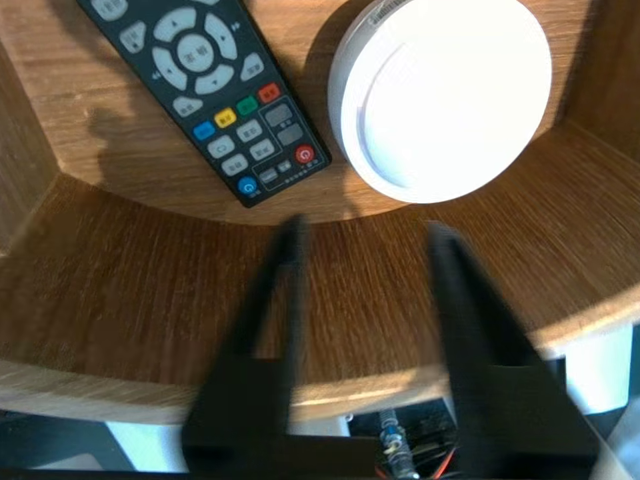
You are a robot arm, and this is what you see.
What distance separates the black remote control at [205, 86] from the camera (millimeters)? 174
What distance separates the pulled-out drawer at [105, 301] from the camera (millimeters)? 163
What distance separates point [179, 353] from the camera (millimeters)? 160
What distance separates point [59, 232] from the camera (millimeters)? 177
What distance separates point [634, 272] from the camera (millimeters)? 160
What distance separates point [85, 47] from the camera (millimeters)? 177
